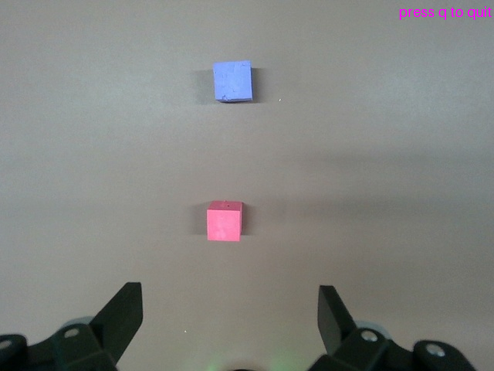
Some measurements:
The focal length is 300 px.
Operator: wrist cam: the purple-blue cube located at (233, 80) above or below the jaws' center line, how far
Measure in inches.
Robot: up: 8.2 in
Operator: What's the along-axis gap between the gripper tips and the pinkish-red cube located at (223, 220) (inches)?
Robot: 14.9 in
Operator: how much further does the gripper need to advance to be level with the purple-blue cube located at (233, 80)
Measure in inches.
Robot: 13.6 in
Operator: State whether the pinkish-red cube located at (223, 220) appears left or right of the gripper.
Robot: left
